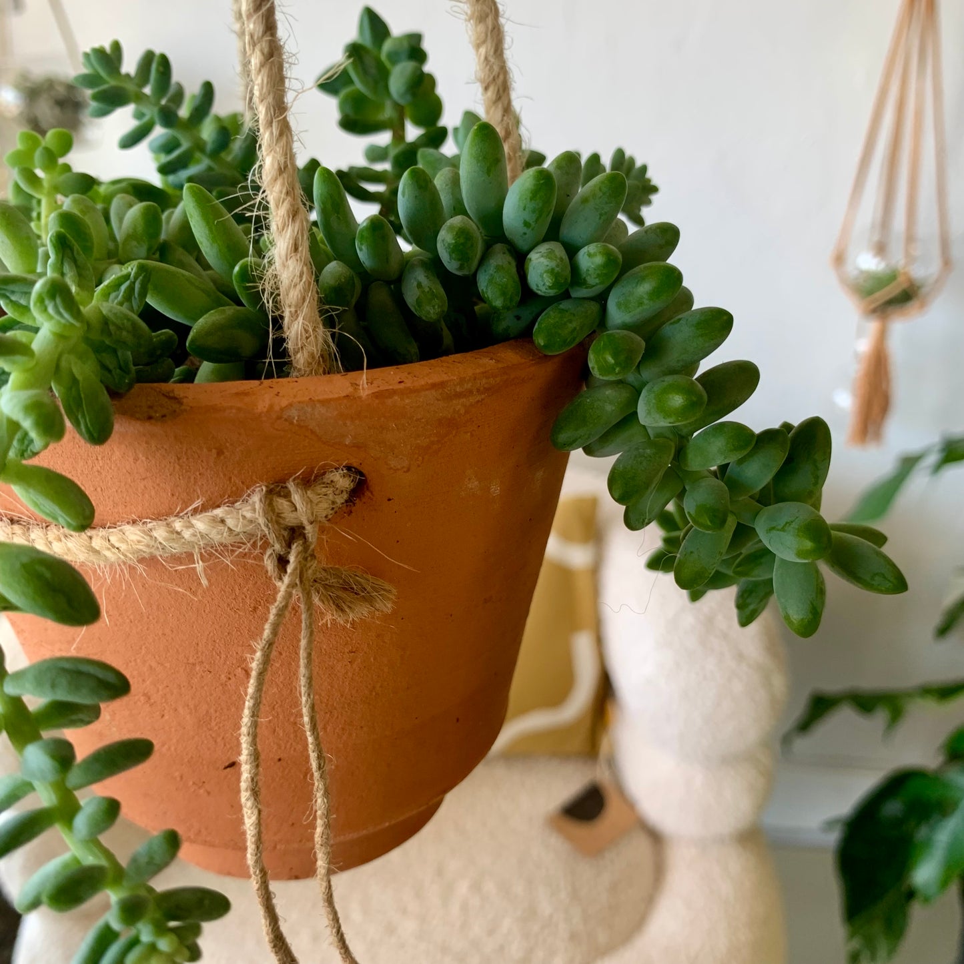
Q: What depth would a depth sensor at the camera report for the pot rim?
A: 32.5 cm
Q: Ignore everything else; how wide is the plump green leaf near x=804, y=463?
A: 1.4 cm
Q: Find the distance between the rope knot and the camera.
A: 32.8 cm
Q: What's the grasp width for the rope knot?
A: 1.6 cm
